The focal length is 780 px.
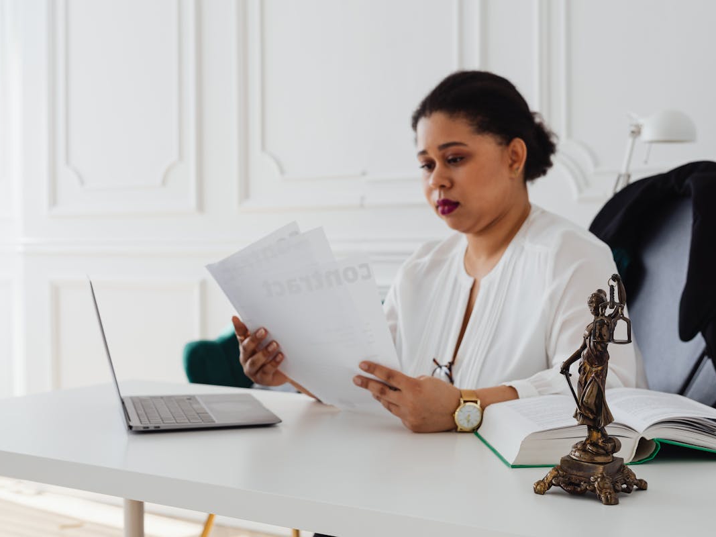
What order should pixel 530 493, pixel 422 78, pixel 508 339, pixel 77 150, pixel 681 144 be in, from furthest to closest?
1. pixel 77 150
2. pixel 422 78
3. pixel 681 144
4. pixel 508 339
5. pixel 530 493

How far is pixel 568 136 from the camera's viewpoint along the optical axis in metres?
2.47

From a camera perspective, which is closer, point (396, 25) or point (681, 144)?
point (681, 144)

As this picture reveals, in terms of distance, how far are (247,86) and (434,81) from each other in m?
0.79

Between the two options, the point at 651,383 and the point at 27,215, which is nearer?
the point at 651,383

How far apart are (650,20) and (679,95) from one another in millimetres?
246

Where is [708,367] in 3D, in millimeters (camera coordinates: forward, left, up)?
(1522, -681, -192)

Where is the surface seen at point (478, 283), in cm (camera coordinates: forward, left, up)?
(159, -25, -3)

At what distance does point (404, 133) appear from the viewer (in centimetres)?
275

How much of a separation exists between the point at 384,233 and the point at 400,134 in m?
0.35

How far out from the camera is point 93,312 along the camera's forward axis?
3.33 m

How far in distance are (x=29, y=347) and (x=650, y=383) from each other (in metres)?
2.82

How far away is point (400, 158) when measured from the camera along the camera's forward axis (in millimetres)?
2755

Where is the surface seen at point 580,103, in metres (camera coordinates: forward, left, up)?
(2.46, -0.70, 0.52)

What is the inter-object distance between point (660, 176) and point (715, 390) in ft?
1.70

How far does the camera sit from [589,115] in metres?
2.45

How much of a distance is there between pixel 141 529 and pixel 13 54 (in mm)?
3014

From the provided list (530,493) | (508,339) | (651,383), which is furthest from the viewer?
(651,383)

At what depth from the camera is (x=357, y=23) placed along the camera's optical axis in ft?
9.32

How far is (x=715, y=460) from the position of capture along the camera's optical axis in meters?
0.95

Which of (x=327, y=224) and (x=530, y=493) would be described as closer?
(x=530, y=493)

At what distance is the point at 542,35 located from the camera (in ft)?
8.19

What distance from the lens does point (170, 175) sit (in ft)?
10.5
